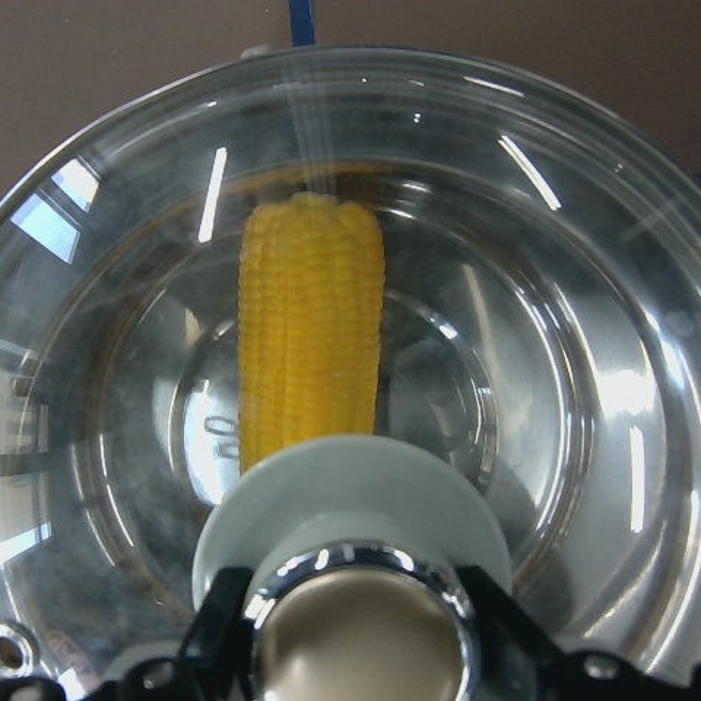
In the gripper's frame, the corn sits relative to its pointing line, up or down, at 6 cm up.
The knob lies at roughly 13 cm from the camera.
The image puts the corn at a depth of 22 cm.
